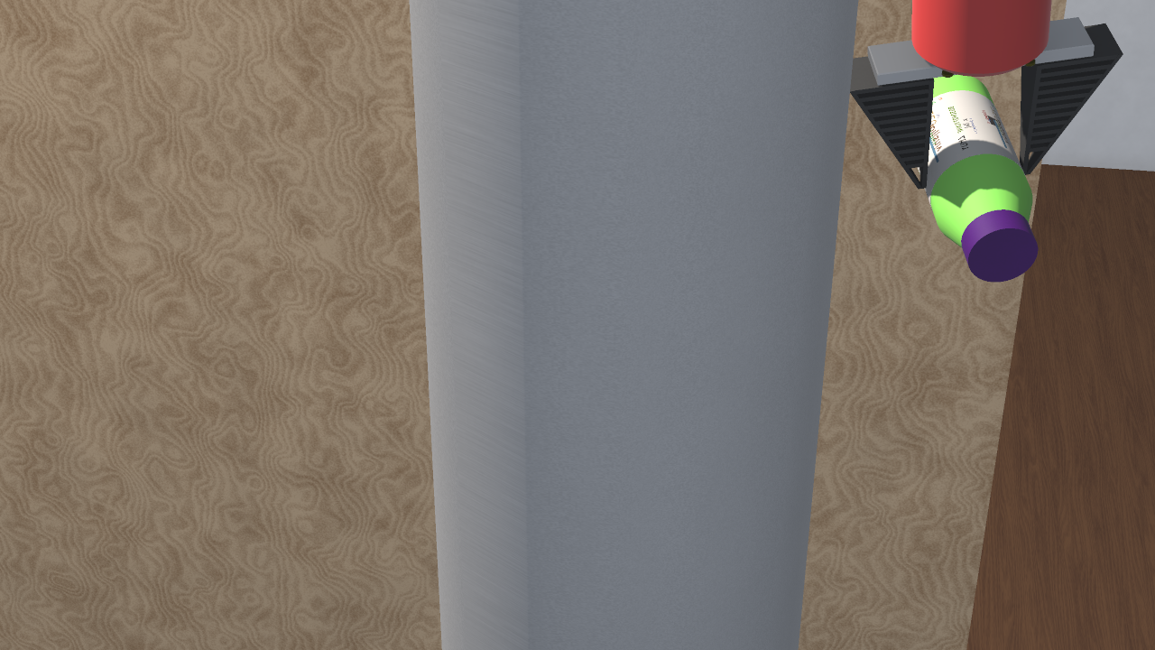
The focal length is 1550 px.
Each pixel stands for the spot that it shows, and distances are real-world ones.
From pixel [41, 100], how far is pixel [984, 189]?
My estimate is 0.545 m.
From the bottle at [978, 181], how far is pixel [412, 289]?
My estimate is 0.369 m.
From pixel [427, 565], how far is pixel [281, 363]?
My estimate is 0.173 m.
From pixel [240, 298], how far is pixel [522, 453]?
My estimate is 0.713 m.
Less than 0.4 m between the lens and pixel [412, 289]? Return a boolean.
false
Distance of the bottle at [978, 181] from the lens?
About 0.678 m from the camera.
